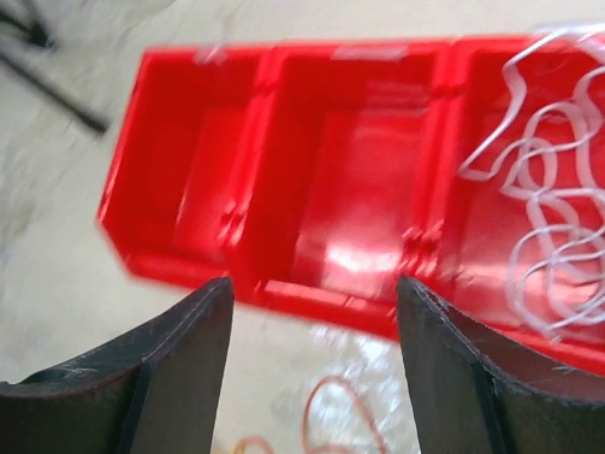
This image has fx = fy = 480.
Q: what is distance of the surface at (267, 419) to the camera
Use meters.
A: 0.350
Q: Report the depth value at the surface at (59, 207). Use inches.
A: 19.4
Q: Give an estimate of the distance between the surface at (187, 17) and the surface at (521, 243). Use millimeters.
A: 383
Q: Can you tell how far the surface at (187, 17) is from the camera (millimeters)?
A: 477
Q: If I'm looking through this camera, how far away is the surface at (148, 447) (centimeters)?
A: 7.8
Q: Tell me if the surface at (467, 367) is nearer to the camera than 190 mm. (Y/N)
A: Y
